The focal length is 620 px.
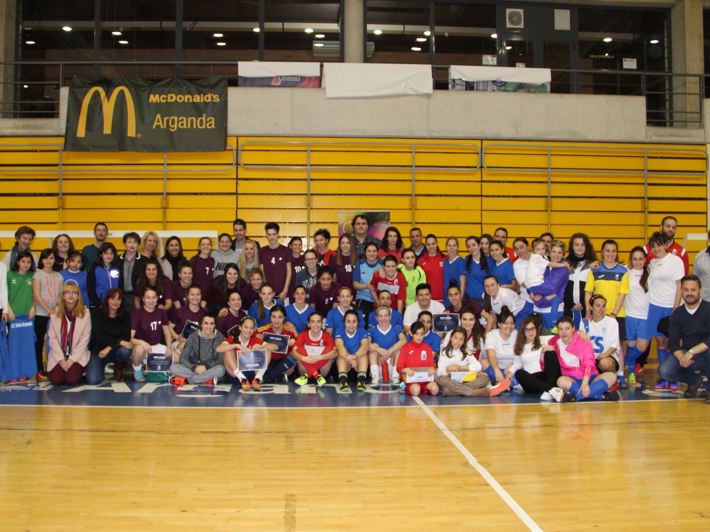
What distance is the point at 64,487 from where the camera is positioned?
4.02 metres

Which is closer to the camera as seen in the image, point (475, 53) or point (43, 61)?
point (43, 61)

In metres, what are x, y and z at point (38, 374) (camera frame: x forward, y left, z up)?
(7.98, 4.12, -1.42)

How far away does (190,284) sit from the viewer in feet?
27.0

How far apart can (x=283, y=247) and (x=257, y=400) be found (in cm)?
291

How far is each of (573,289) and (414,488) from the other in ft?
16.5

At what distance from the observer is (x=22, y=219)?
12.0m

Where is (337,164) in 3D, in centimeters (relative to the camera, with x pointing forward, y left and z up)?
(1224, 35, 202)

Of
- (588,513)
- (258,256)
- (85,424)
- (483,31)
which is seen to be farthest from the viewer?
(483,31)

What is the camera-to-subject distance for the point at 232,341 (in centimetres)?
760

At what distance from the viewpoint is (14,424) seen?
18.3ft

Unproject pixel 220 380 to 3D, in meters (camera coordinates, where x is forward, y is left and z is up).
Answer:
(7.78, 1.70, -1.45)

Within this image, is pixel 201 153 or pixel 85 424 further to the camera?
pixel 201 153

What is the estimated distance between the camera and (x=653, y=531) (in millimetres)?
3465

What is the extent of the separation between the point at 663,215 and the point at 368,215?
613cm

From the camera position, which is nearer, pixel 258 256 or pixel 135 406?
pixel 135 406

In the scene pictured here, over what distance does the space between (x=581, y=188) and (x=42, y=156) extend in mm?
10806

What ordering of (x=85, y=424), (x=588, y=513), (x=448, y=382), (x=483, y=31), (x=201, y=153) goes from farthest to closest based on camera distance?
(x=483, y=31) → (x=201, y=153) → (x=448, y=382) → (x=85, y=424) → (x=588, y=513)

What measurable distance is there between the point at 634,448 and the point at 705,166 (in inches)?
403

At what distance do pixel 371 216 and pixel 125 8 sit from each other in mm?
7498

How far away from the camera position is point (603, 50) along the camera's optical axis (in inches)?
602

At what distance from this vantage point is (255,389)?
7.29 meters

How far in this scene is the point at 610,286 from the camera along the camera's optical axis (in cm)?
800
